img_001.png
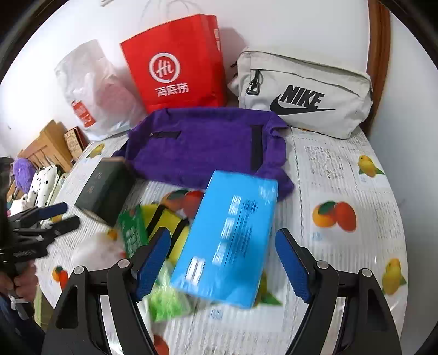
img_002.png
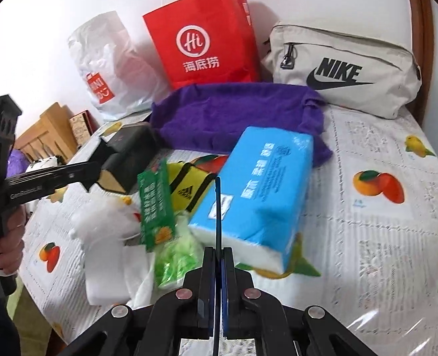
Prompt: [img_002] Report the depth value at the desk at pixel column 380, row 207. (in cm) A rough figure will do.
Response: 19

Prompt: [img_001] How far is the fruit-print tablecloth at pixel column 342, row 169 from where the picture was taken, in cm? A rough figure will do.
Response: 27

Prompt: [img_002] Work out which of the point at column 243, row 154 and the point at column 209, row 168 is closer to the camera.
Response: point at column 243, row 154

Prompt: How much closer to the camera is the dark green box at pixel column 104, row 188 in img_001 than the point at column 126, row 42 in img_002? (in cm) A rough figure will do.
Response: 18

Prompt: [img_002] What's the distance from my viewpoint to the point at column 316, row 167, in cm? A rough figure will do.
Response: 26

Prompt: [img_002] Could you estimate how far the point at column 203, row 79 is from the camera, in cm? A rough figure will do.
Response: 48

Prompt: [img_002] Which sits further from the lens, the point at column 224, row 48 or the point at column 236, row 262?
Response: point at column 224, row 48

